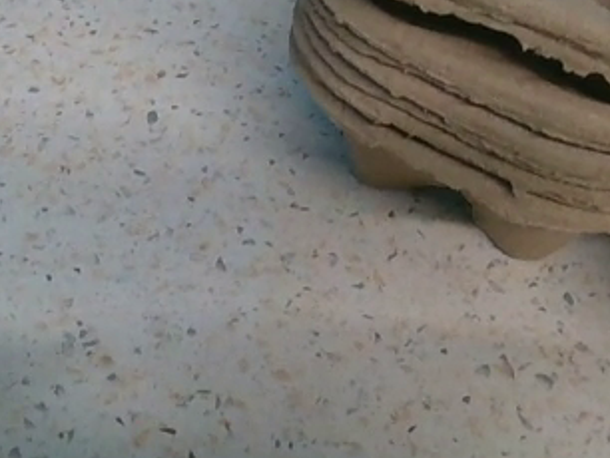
distance the point at (x=302, y=164) and the point at (x=44, y=437)
In centimeters, please. A rough figure will do. Write numbers in words. ten centimetres
Measure how far the point at (x=409, y=58) and the pulp trays at (x=587, y=18) are from each other. In centimeters, please. A rough figure will do. Write numbers in words. three centimetres
depth check: the point at (x=409, y=58) vs the point at (x=264, y=216), which is farther the point at (x=264, y=216)
what is distance between the point at (x=150, y=261) and the point at (x=264, y=216)
In centimeters, please. A rough figure will do. Write numbers in words. three centimetres
depth of the pulp trays at (x=587, y=18)
In centimeters, please. A rough figure will do. Write numbers in words. fourteen centimetres
